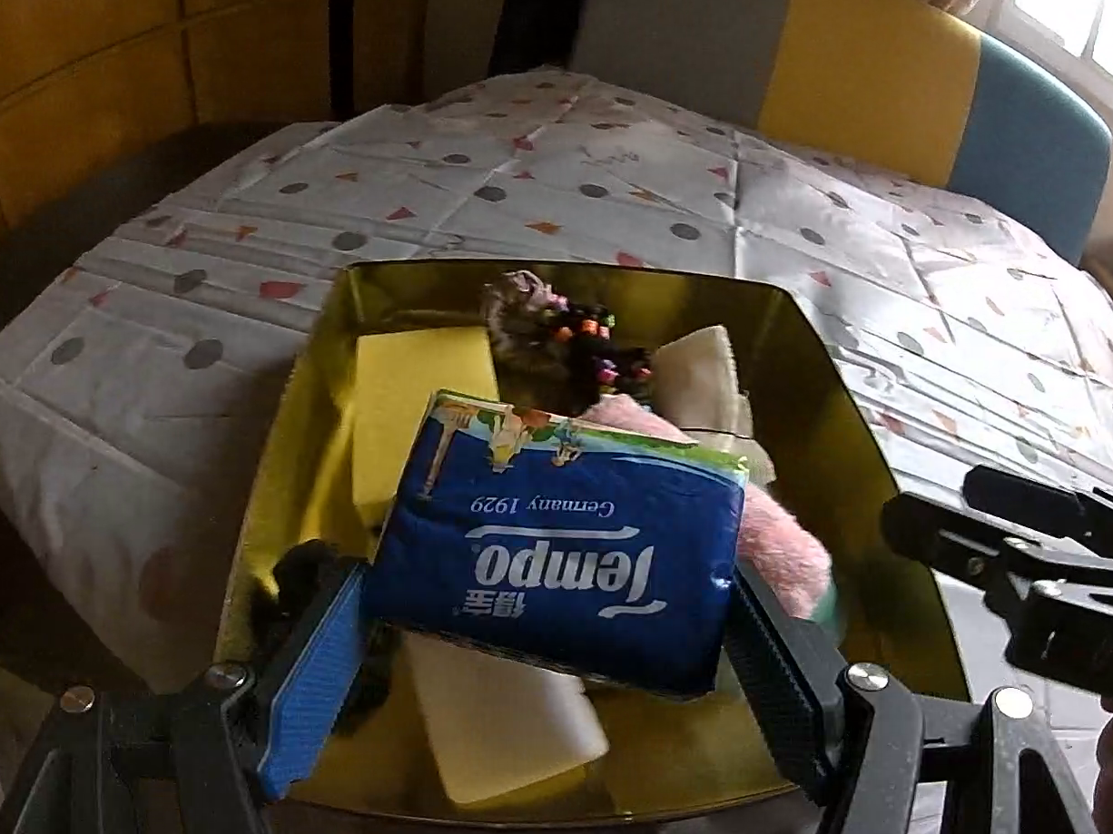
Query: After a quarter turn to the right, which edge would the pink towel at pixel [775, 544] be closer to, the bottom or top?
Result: bottom
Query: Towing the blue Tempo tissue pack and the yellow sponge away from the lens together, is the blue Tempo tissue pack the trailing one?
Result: yes
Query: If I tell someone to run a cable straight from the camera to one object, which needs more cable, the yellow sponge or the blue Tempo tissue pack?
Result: the yellow sponge
